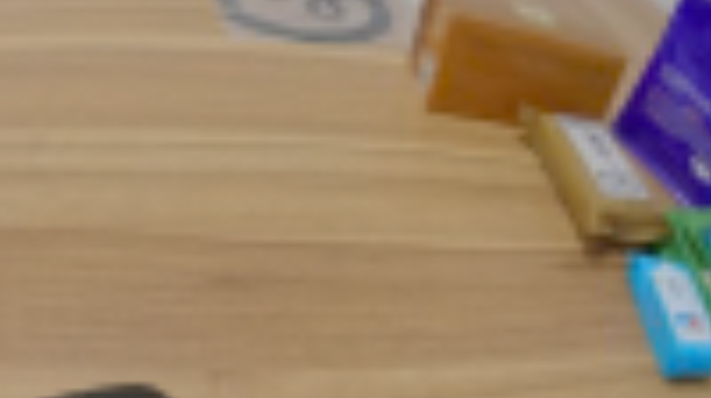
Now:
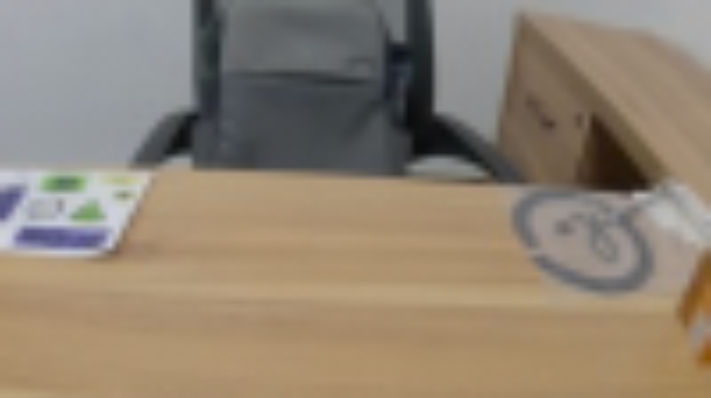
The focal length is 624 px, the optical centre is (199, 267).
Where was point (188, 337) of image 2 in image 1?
out of view
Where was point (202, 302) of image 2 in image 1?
out of view
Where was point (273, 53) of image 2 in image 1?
out of view
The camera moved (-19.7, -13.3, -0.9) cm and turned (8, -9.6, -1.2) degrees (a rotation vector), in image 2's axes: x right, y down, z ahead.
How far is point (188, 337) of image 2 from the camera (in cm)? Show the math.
Match in image 1: out of view, so can't triangulate
Depth by eye ≈ 46.6 cm
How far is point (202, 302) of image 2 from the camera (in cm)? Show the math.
Match in image 1: out of view, so can't triangulate
Depth by eye ≈ 49.7 cm
